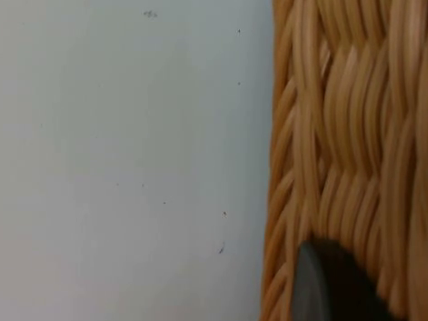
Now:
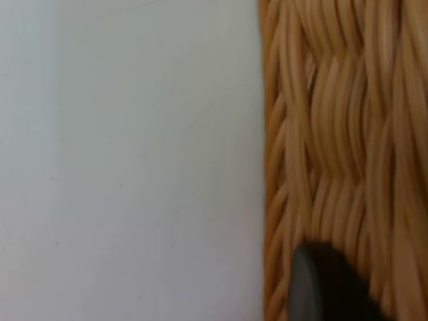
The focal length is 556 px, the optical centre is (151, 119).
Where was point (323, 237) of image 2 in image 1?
moved
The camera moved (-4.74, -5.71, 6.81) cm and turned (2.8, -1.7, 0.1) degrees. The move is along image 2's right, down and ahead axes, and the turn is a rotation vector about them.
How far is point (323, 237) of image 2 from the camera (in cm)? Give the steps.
Same point in image 1: it moved, so can't triangulate
Depth by eye ≈ 13.1 cm
